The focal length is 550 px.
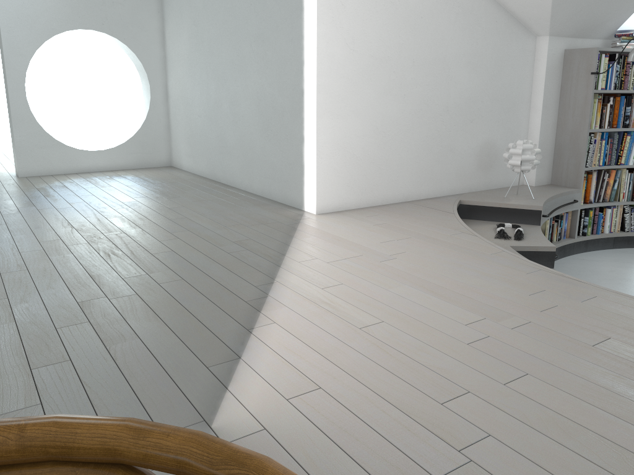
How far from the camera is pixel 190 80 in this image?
6.17 metres

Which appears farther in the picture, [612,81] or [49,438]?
[612,81]

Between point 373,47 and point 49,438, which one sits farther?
point 373,47

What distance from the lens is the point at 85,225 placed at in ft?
13.0

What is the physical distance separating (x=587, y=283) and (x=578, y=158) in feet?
10.2

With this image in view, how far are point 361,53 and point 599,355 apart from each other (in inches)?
117

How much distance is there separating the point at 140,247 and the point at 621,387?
2686 millimetres

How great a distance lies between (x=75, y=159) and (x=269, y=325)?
197 inches

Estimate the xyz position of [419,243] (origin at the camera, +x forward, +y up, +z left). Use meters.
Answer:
(3.54, -0.14, -0.66)

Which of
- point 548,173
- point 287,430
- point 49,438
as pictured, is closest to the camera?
point 49,438

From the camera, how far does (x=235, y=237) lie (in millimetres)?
3653

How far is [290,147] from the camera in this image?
4.54 metres

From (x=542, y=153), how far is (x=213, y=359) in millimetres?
4652

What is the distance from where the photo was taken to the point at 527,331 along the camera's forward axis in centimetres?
225

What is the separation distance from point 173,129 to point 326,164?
3228 mm

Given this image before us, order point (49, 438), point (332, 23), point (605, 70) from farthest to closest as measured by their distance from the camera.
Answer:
point (605, 70)
point (332, 23)
point (49, 438)

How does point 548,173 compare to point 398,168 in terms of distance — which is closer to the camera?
point 398,168

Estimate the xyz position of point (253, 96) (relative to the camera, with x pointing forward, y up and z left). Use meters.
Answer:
(4.96, 1.12, 0.57)

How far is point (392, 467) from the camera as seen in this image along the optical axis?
1435 mm

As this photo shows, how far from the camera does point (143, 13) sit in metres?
6.50

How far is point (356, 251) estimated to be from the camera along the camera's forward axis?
11.0ft

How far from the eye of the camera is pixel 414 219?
13.8 ft

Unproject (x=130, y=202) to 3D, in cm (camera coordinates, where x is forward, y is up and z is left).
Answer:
(478, 16, 162)
